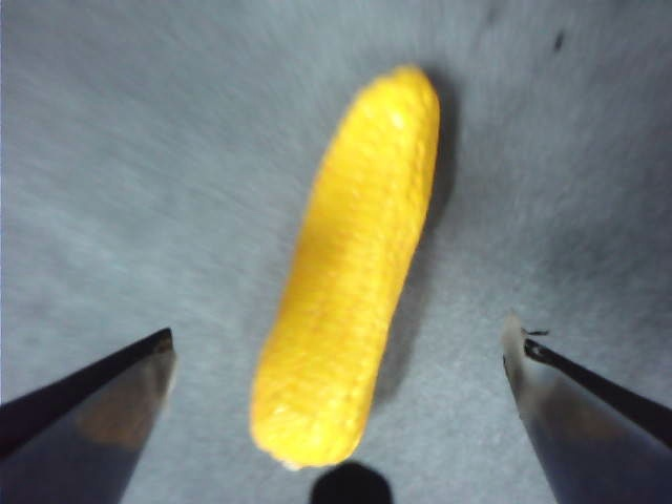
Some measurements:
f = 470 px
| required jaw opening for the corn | 1.5 inches |
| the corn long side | 5.3 inches |
